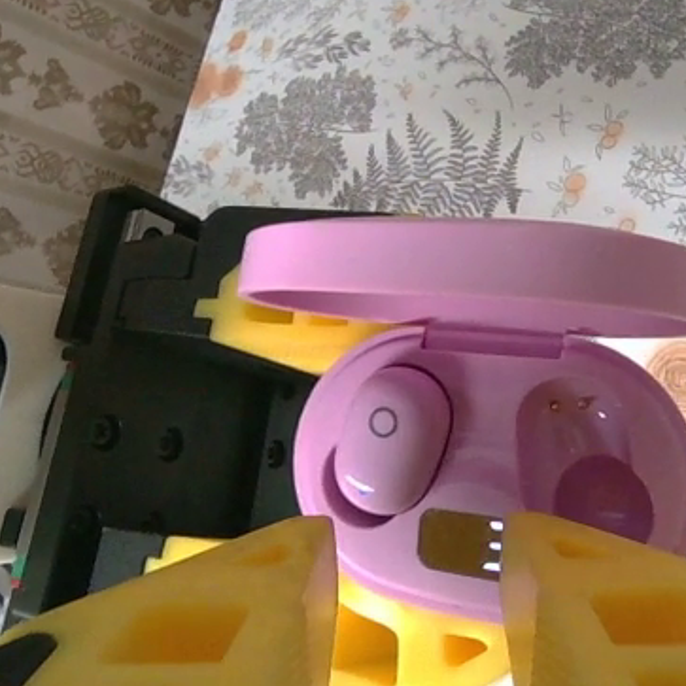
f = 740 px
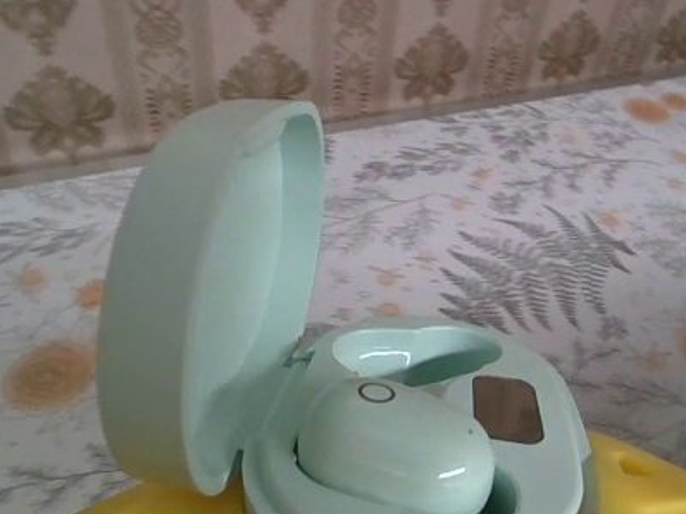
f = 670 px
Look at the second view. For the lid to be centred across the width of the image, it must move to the right.
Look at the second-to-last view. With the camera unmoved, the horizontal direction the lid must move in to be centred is left.
